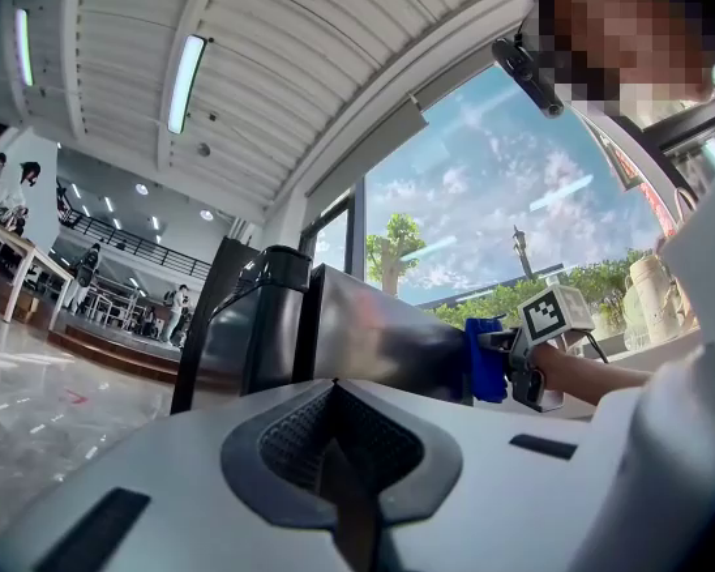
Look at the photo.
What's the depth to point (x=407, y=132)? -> 1320mm
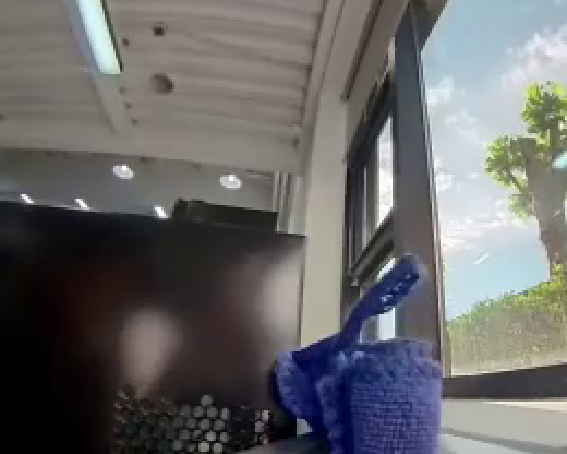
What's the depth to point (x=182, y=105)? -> 3530mm
